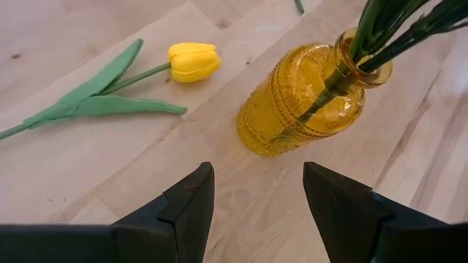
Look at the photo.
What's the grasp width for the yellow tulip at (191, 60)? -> approx. 0.044m
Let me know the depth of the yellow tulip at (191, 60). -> approx. 0.199m
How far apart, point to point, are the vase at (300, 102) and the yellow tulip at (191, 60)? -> approx. 0.103m
